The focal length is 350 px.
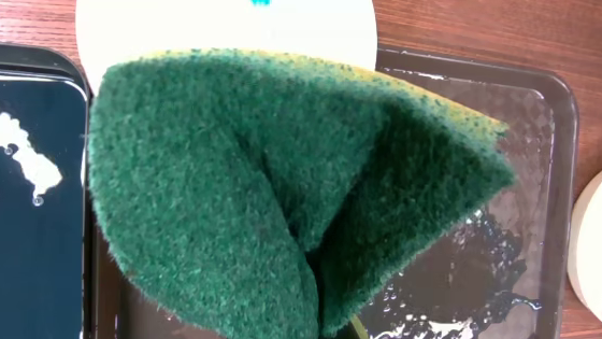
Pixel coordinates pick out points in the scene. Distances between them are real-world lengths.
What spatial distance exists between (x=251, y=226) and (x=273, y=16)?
0.200 meters

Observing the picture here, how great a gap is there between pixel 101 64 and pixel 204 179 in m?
0.172

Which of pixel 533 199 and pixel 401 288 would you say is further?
pixel 533 199

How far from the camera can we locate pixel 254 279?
0.228 feet

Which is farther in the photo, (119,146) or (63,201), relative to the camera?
(63,201)

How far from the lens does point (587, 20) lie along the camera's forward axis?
351 millimetres

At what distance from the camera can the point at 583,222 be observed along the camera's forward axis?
33.9 cm

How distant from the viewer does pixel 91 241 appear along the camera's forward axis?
8.92 inches

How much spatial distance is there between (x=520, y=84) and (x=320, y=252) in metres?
0.328

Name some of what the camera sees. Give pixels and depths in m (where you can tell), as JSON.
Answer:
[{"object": "sponge", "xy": [275, 195]}, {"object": "wet tray", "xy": [521, 119], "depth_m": 0.327}, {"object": "dirty plate", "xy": [221, 23], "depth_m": 0.230}, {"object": "blue basin", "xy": [16, 215], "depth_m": 0.217}]

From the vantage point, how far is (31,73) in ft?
0.705

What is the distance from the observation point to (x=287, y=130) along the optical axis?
0.073 m

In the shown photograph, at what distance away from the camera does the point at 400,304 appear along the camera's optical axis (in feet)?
0.980

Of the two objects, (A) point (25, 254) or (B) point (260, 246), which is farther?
(A) point (25, 254)

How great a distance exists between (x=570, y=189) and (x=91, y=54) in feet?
1.363

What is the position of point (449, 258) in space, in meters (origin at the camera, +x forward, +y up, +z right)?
(0.311, -0.080, 0.133)

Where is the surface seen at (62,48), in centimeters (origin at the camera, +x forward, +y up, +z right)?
(22.3, 7.8, -15.5)

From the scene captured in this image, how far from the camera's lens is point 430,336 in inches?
12.19
